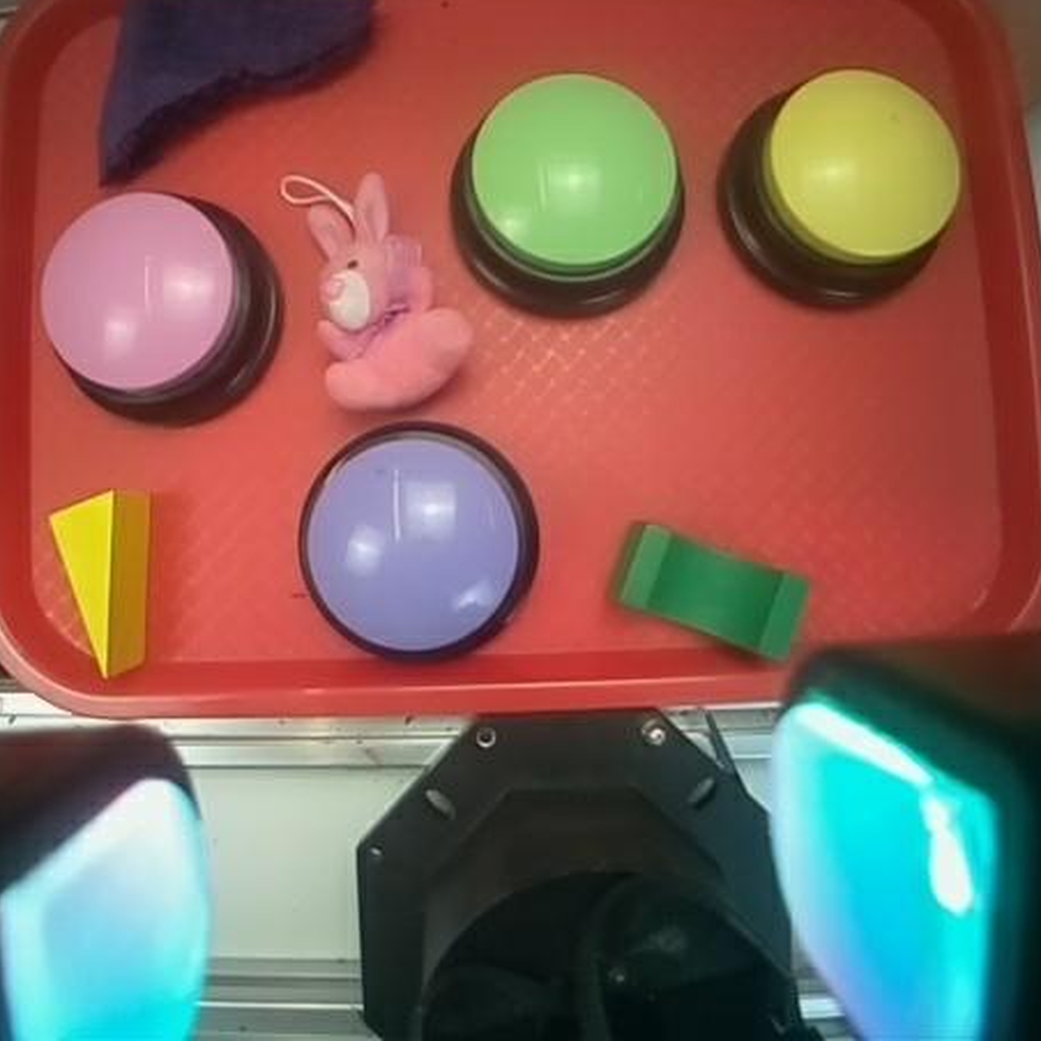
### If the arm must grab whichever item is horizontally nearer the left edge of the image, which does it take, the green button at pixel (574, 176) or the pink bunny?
the pink bunny

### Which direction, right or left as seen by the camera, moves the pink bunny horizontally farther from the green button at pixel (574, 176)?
left

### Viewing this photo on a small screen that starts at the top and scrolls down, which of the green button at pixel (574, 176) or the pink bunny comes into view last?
the pink bunny

